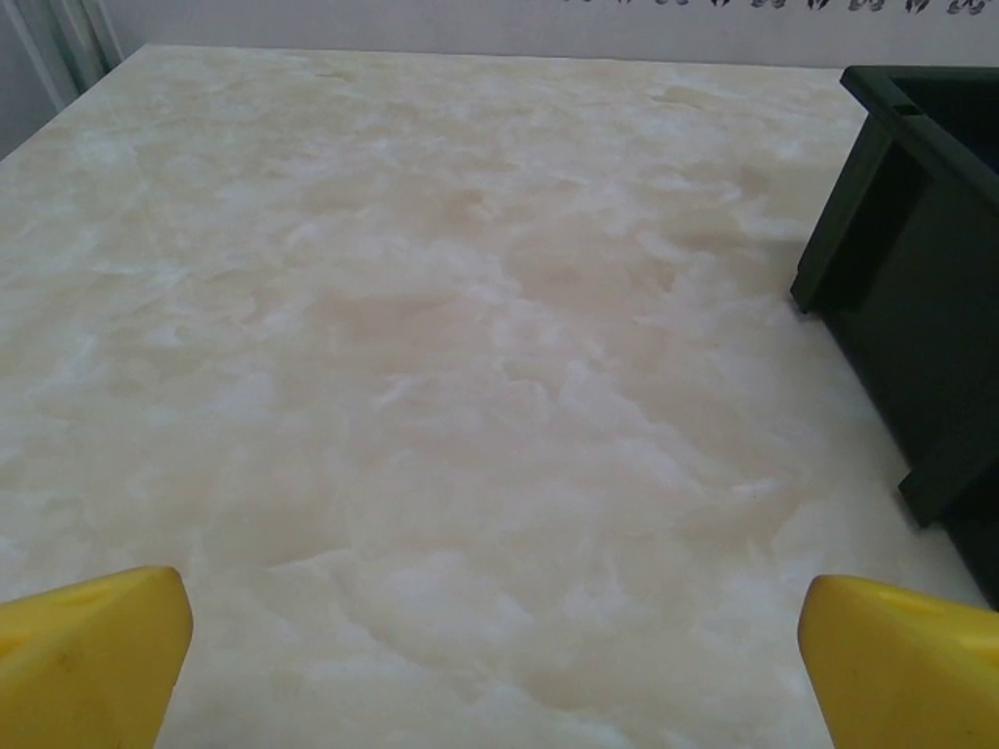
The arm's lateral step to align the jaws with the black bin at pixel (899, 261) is 12 centimeters to the right.
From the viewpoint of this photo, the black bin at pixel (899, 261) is 18 centimeters away.
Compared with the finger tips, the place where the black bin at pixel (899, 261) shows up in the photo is higher.
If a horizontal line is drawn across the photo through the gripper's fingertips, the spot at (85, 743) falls below it.
